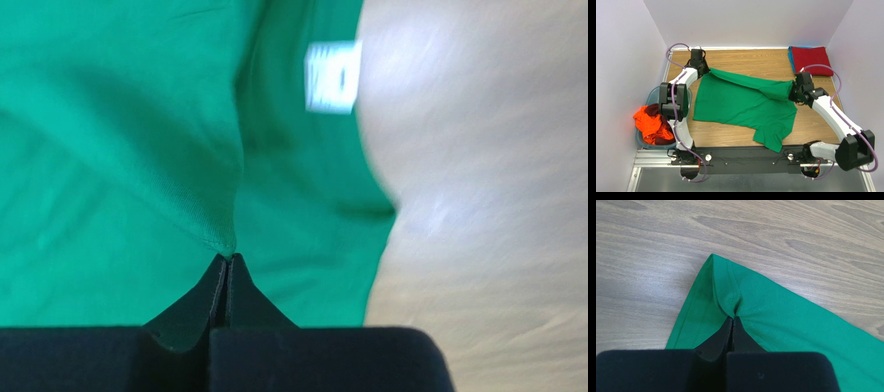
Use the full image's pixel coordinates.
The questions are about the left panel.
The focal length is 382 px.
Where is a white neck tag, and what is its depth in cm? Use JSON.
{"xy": [331, 77], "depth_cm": 22.4}
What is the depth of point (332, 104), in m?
0.228
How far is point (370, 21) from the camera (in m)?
0.214
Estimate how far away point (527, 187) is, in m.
0.218
